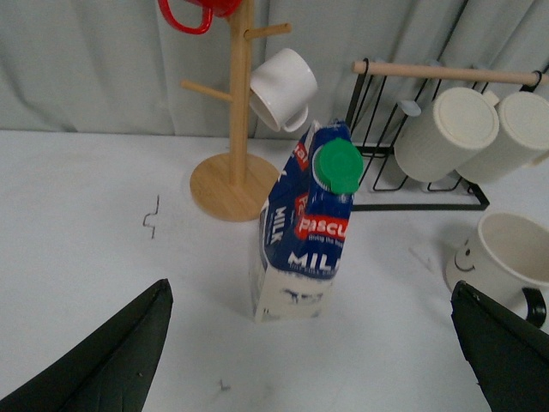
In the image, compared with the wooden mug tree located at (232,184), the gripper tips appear lower.
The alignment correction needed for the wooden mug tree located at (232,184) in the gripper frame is 65 mm to the left and 128 mm down.
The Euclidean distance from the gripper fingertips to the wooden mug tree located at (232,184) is 367 mm.
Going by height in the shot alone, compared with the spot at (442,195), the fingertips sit lower.
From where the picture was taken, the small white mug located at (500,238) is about 399 mm away.
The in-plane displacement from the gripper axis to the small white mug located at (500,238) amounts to 257 mm to the right and 158 mm down.
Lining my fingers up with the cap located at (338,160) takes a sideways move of 31 mm to the right.
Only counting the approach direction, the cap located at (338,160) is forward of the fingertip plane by 122 mm.
